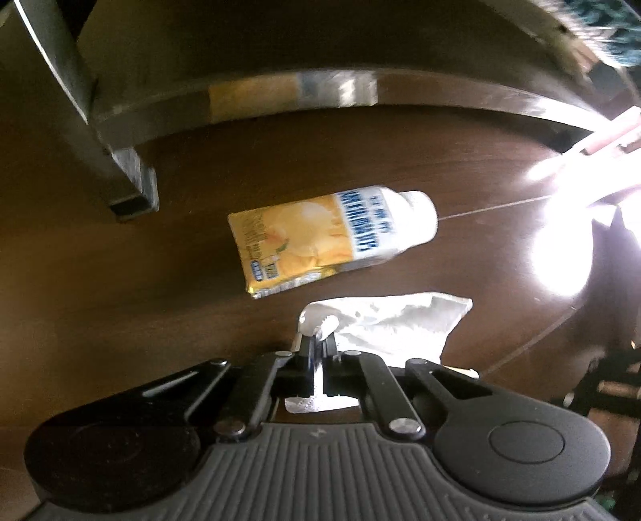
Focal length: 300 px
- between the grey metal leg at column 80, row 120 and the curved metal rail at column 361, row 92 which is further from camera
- The curved metal rail.
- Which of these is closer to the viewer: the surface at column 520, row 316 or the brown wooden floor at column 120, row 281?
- The brown wooden floor at column 120, row 281.
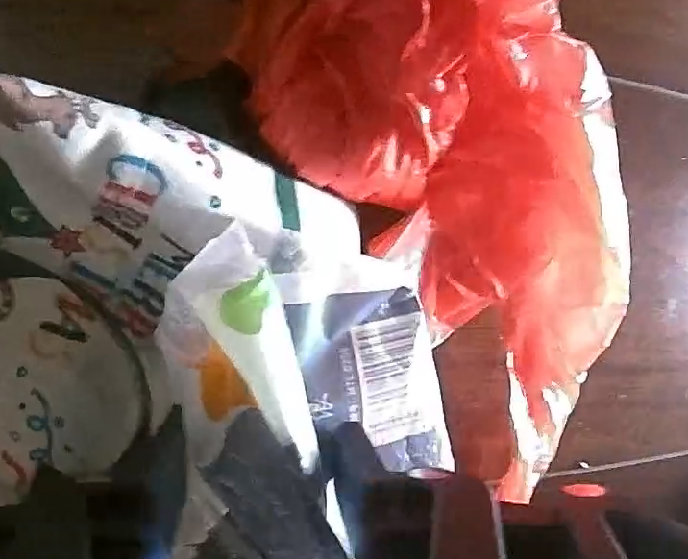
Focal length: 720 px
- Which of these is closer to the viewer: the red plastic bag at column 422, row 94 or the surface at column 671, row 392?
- The red plastic bag at column 422, row 94.
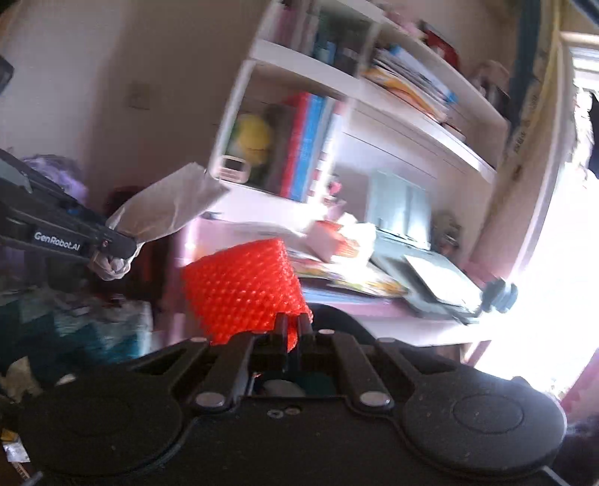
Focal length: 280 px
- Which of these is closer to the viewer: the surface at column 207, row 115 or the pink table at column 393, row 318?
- The pink table at column 393, row 318.
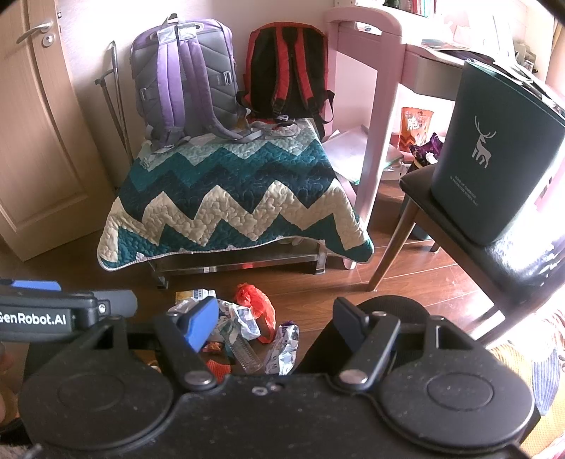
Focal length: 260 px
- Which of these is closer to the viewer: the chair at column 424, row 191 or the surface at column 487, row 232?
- The surface at column 487, row 232.
